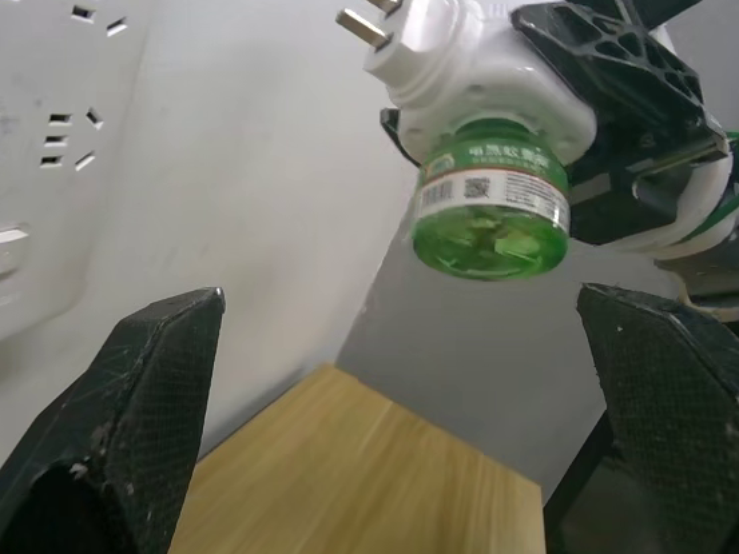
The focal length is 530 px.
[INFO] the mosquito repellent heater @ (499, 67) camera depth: 13 cm
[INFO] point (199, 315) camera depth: 9 cm
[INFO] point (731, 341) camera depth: 7 cm
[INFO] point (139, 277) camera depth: 28 cm
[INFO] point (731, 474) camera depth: 6 cm
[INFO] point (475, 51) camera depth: 14 cm
